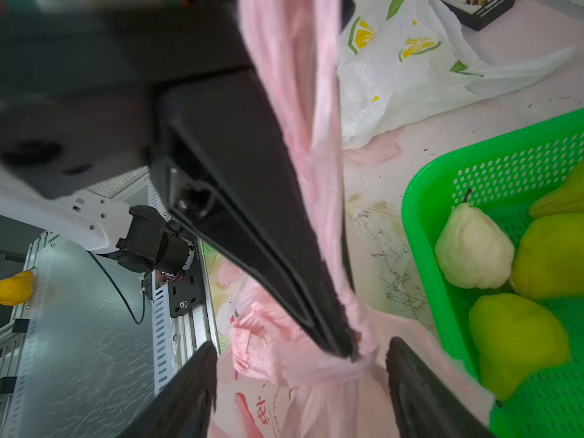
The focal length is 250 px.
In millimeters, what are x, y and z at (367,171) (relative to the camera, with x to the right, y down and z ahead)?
(125, -74, 400)

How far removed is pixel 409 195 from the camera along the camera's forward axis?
0.262 meters

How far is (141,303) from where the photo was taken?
49.4 cm

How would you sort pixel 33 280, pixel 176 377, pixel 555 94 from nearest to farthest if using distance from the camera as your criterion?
pixel 176 377, pixel 555 94, pixel 33 280

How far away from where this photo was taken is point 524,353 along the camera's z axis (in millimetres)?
203

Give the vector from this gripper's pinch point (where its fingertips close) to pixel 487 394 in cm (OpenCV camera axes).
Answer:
(8.8, 2.7, 1.7)

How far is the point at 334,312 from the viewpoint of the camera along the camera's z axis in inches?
2.74

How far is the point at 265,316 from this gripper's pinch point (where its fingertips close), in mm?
24

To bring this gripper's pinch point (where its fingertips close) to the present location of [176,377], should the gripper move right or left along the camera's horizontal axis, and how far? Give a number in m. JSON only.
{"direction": "left", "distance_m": 0.038}

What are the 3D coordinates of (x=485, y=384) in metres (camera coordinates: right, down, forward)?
(0.187, 0.148, 0.233)

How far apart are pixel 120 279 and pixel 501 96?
2.523ft

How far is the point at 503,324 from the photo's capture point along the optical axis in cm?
21.5

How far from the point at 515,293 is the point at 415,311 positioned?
0.102m

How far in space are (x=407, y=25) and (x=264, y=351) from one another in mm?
508

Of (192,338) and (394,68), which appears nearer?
(394,68)

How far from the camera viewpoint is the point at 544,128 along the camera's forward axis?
0.755 feet

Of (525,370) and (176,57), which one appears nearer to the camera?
(176,57)

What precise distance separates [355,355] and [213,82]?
0.078m

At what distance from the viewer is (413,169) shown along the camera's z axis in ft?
1.209

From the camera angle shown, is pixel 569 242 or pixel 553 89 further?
pixel 553 89

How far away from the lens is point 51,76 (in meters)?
0.038

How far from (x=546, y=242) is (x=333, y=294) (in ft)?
0.903

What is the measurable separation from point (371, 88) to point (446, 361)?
15.49 inches

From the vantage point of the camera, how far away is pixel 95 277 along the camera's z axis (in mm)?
583

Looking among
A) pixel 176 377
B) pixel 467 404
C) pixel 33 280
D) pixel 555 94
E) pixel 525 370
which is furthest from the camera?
pixel 33 280

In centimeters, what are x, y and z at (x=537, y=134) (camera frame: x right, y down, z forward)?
(24.1, -7.7, 23.2)

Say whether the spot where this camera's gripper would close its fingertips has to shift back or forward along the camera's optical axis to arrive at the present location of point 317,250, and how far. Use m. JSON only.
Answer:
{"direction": "back", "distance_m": 0.032}
